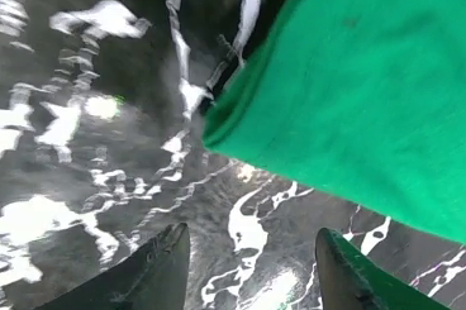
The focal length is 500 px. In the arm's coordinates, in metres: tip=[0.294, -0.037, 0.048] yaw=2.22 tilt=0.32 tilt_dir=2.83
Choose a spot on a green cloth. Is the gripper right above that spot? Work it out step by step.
Green cloth: pixel (455, 76)
Where the gripper would land: (226, 163)
Offset right in the picture ~ 0.083 m
Offset up in the picture ~ 0.027 m
Picture right, in the arm's axes = (cos(yaw), sin(yaw)) = (cos(2.22), sin(2.22)) = (-0.605, 0.797)
Picture up, in the arm's axes = (-sin(yaw), cos(yaw)) = (-0.797, -0.605)
Move = offset right * picture right + offset up * picture up = 0.083 * (-0.605, 0.797) + 0.027 * (-0.797, -0.605) = (-0.072, 0.050) m
Target = tip + move = (0.294, -0.037) + (-0.072, 0.050) = (0.222, 0.013) m
Length of the move = sqrt((-0.072)**2 + 0.050**2) = 0.088 m
Lined up (within 0.02 m)? 0.088 >= 0.02, so no
